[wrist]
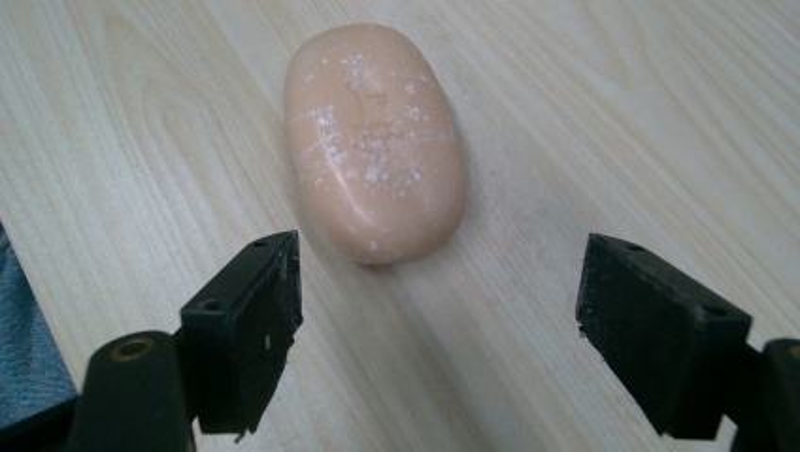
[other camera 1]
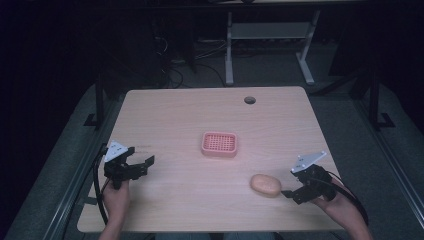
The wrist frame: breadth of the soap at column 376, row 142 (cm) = 5.7
